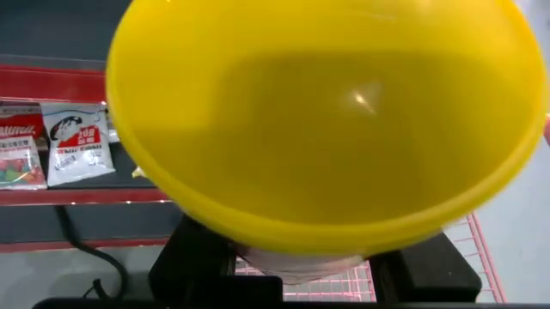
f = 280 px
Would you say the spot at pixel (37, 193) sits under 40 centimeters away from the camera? no
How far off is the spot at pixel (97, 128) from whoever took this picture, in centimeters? 66.0 centimeters
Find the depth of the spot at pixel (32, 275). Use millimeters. 943 millimeters
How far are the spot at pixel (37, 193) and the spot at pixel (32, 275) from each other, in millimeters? 520 millimeters
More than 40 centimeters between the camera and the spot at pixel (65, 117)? yes
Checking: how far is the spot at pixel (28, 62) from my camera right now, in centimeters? 29.3 centimeters
